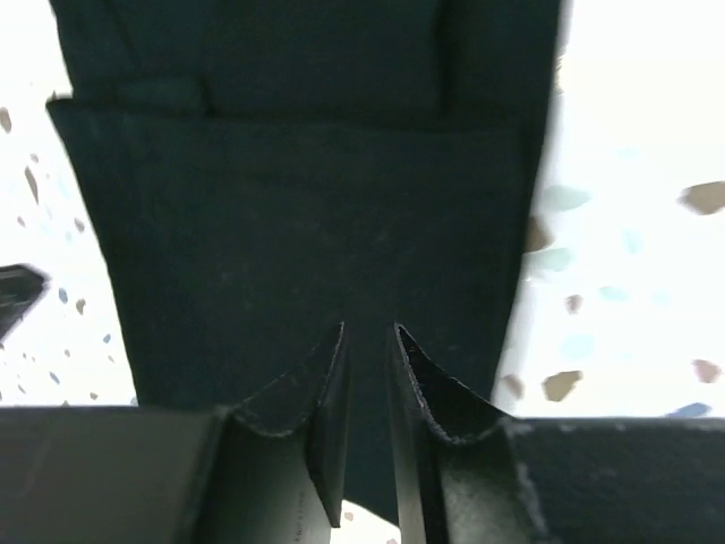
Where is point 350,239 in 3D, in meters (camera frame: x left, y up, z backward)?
(0.009, 0.018, -0.200)

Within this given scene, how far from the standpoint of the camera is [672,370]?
170 mm

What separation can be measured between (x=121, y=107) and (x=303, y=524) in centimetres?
25.2

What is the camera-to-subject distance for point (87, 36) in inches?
9.32

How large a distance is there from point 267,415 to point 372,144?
129mm

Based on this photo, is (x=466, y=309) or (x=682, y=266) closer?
(x=682, y=266)

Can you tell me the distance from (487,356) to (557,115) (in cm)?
10.1

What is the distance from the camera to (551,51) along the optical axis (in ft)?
0.476

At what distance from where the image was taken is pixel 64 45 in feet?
0.823

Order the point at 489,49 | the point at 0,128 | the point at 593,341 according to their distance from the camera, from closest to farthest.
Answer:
the point at 489,49, the point at 593,341, the point at 0,128

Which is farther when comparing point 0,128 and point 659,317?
point 0,128

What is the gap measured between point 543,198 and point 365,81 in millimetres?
81

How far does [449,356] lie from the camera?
201 millimetres

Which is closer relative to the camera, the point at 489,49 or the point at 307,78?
the point at 489,49

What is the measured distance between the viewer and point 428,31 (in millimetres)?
153

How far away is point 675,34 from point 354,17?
105 millimetres

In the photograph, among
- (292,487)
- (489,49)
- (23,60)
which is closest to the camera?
(292,487)

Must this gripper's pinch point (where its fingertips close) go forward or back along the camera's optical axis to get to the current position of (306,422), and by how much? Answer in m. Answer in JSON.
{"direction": "back", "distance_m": 0.079}

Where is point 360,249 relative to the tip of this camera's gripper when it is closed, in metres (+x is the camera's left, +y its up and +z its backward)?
(0.003, 0.031, -0.051)

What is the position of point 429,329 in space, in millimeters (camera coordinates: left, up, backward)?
(-26, -22, -200)

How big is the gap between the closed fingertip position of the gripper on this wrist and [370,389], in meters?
0.091

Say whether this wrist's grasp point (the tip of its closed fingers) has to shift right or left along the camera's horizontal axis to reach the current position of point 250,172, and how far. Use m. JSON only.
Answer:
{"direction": "left", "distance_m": 0.056}

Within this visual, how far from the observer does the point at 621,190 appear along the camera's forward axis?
0.512 feet

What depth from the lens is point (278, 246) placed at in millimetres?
222

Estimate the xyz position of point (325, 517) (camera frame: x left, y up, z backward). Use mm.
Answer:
(8, -40, -75)

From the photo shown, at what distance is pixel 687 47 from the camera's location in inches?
5.30

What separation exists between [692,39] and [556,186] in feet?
0.187
